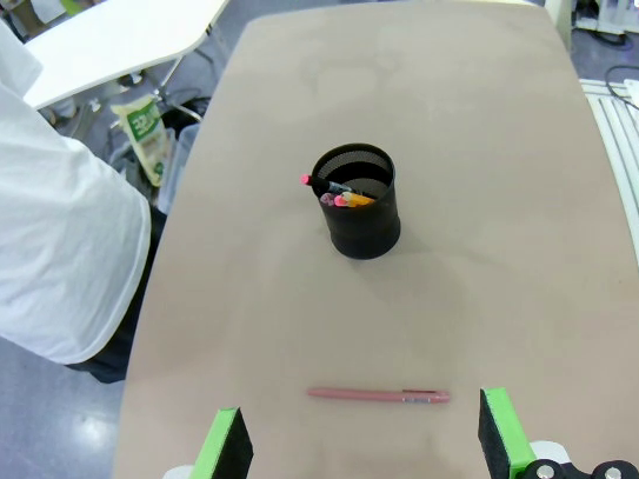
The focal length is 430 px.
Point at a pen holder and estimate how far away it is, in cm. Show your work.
Position in the image: (364, 232)
Edge pixels: (346, 144), (374, 256)
Size in pixels = √((374 − 346)² + (256 − 144)²) = 115 px
Physical size ≈ 12.5 cm
Depth = focal length × physical size / size in pixels = 430 × 12.5 / 115 = 46.7 cm
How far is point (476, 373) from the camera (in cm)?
40.9
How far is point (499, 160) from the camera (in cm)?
50.8
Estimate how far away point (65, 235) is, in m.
0.497
